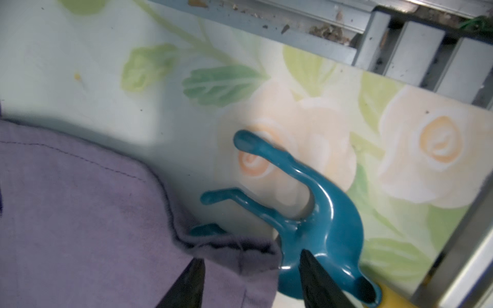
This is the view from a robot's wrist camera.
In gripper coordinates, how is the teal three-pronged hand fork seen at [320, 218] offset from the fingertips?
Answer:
Should be 42 mm to the right, 13 mm up and 14 mm forward.
